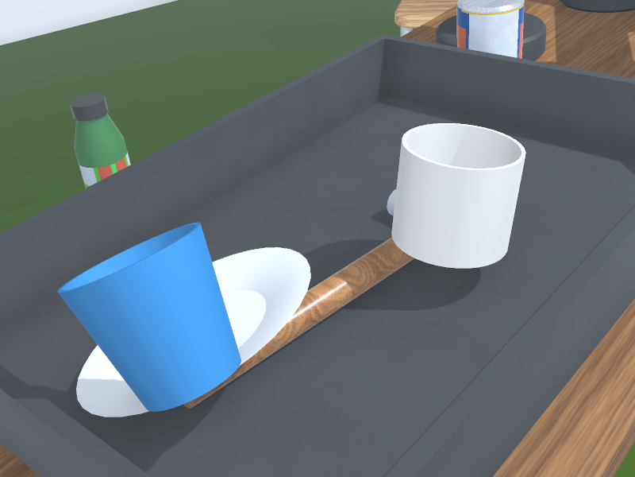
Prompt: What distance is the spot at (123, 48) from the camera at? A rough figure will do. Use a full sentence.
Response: The camera sees the spot at (123, 48) at a depth of 320 centimetres.

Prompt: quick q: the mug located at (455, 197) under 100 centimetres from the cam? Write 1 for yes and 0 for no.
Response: 1

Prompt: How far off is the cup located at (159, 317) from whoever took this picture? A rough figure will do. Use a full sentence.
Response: The cup located at (159, 317) sits 43 centimetres from the camera.

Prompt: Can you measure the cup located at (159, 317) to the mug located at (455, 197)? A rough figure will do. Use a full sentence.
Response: Measured point to point, the cup located at (159, 317) and the mug located at (455, 197) are 23 centimetres apart.

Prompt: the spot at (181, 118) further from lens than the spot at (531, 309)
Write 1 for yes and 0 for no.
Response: 1

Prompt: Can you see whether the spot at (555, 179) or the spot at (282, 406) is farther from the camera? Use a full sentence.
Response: Between the spot at (555, 179) and the spot at (282, 406), the more distant from the lens is the spot at (555, 179).

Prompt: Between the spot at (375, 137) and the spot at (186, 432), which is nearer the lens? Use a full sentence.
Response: Of the spot at (186, 432) and the spot at (375, 137), the one in front from the camera's view is the spot at (186, 432).

